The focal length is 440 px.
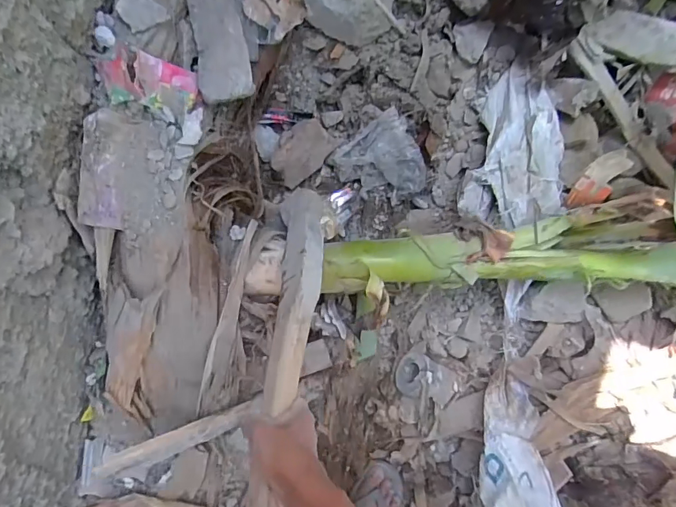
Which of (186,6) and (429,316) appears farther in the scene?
(429,316)

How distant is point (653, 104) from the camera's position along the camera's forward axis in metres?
0.74

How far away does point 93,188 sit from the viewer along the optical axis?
1.785 feet

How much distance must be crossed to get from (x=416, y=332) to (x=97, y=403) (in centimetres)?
57.7

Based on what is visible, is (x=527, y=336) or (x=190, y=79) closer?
(x=190, y=79)

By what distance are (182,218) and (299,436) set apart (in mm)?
323

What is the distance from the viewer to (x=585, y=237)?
0.65 metres

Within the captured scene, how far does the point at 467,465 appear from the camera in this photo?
0.92 metres

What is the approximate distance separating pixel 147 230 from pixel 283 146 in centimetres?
26.7

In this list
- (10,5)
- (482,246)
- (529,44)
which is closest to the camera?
(10,5)

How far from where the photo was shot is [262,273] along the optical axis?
0.68 m

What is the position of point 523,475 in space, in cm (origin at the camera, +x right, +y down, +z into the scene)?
(31.6, 37.9, 75.6)

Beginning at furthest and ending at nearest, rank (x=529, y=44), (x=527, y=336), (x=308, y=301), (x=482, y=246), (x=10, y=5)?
1. (x=527, y=336)
2. (x=529, y=44)
3. (x=482, y=246)
4. (x=308, y=301)
5. (x=10, y=5)

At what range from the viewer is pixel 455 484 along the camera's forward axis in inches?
36.45

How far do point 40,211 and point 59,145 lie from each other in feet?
0.26

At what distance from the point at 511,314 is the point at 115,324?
0.65m

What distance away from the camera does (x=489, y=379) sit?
0.86m

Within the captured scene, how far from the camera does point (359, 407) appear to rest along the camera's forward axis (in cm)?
89.9

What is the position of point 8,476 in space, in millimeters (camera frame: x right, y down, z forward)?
(-414, 281, 558)

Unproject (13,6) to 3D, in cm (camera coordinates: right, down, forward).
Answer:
(-29.7, -22.6, 40.5)

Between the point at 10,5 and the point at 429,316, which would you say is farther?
the point at 429,316

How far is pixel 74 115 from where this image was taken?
0.53 metres

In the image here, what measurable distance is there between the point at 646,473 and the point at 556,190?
472 millimetres
